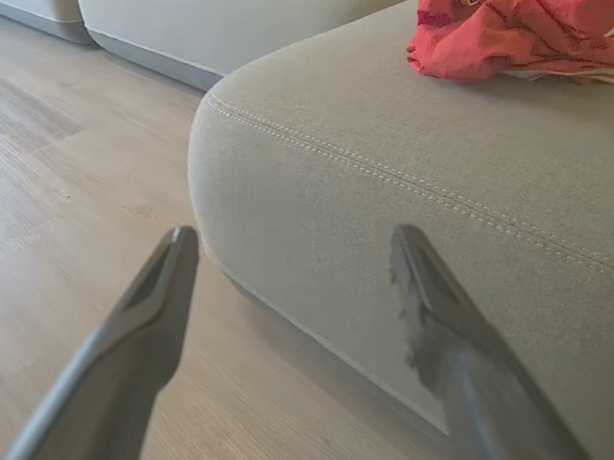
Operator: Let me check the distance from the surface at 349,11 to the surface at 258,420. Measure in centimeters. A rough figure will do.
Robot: 66 cm.
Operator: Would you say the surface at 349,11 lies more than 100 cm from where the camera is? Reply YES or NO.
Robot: NO.
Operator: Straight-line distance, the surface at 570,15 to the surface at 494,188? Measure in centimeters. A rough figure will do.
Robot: 15 cm.
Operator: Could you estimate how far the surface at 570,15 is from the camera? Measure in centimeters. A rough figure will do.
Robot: 36 cm.
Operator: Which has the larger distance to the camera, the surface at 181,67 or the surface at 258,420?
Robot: The surface at 181,67.
